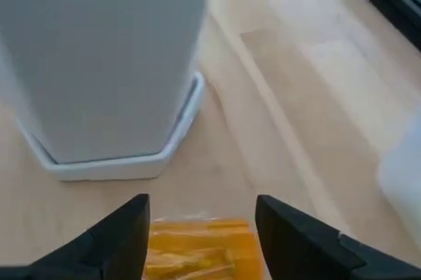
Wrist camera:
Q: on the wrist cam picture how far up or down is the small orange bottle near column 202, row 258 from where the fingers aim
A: 2.9 cm down.
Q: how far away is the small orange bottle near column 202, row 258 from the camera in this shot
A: 12.8 cm.
